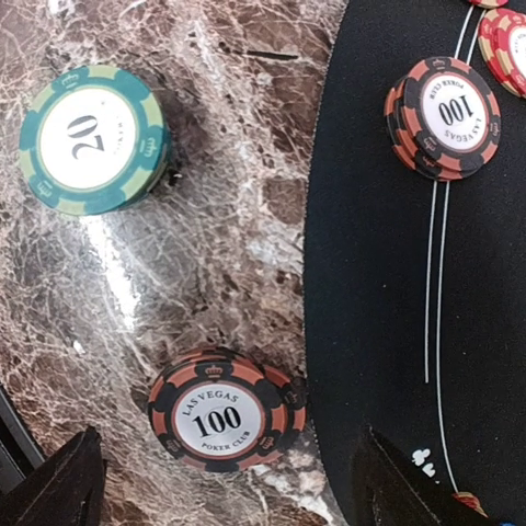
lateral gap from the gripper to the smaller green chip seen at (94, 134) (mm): 33 left
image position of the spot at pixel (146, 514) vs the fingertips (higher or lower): lower
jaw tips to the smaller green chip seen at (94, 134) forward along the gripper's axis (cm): 3
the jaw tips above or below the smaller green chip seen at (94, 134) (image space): below
